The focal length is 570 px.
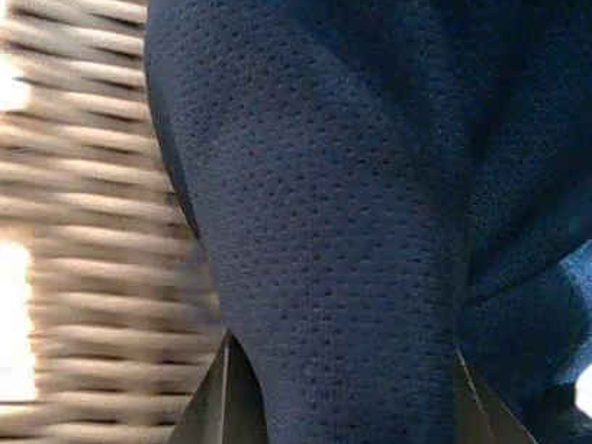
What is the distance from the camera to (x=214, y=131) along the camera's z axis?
0.076m

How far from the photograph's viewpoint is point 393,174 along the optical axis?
72mm

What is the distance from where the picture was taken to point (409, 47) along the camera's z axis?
0.256 ft

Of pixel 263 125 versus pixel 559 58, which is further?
pixel 559 58

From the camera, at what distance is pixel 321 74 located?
73mm

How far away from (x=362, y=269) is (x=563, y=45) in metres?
0.080

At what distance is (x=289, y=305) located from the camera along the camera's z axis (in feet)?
0.227

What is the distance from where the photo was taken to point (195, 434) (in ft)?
0.255

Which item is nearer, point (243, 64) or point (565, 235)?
point (243, 64)

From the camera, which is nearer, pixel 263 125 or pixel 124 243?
pixel 263 125

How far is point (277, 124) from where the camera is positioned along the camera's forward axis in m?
0.072

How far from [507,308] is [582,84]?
50 mm

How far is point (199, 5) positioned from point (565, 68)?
0.082 m

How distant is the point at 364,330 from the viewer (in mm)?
66

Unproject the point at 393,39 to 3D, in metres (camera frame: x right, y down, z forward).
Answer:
(0.013, -0.024, 0.077)

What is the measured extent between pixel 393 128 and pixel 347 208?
1.3cm

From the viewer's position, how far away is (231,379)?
0.085 meters

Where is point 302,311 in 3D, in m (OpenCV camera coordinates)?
(0.001, 0.011, 0.068)

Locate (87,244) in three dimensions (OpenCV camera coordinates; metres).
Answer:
(-0.042, 0.005, 0.113)

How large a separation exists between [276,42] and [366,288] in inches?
1.27
